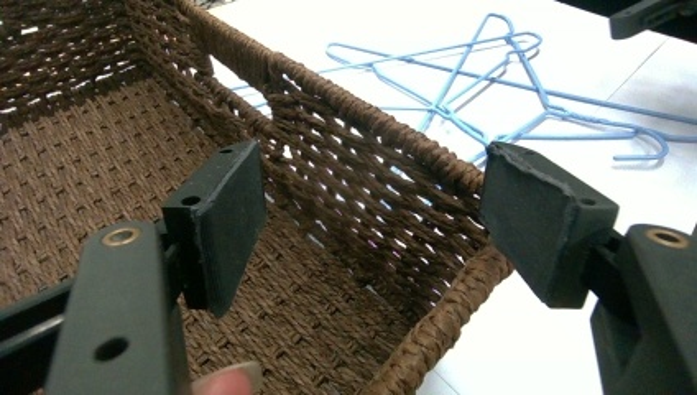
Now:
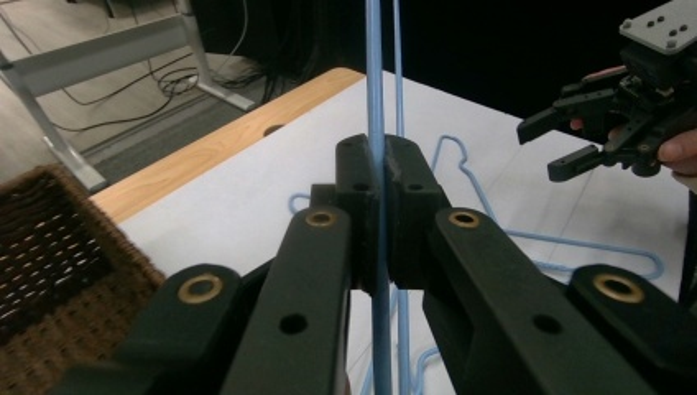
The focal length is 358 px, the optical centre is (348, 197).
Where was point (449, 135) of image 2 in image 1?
[496, 14]
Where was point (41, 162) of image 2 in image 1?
hidden
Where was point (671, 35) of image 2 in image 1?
out of view
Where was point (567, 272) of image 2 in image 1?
[609, 127]
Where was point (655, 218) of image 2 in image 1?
out of view
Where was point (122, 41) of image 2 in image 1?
out of view
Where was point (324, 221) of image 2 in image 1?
on the gripper
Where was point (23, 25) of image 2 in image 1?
out of view
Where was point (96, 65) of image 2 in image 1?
out of view
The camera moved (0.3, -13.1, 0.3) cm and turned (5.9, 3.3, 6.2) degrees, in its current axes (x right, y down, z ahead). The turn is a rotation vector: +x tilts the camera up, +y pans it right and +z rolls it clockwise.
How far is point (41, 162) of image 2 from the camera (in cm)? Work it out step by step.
In image 1: hidden, so can't triangulate
Estimated depth ≈ 151.8 cm
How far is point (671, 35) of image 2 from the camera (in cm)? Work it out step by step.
In image 1: out of view, so can't triangulate
Estimated depth ≈ 27.4 cm
